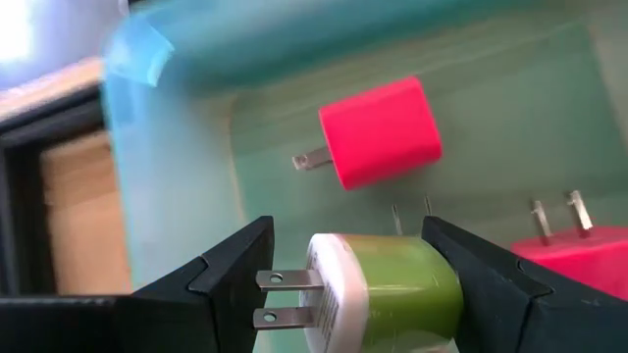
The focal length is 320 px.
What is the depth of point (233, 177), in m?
0.17
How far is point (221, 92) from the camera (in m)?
0.17
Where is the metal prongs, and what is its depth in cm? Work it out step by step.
Pixel: (275, 280)
Endpoints: (256, 281), (321, 279)
Size in pixels = sqrt((321 - 256)^2 + (281 - 279)^2) = 65 px
Real size: about 1.7 cm
Distance from the camera = focal length * real size / size in pixels = 320 * 1.7 / 65 = 8.4 cm
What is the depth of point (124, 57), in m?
0.12
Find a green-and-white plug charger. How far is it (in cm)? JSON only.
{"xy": [393, 288], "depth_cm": 7.3}
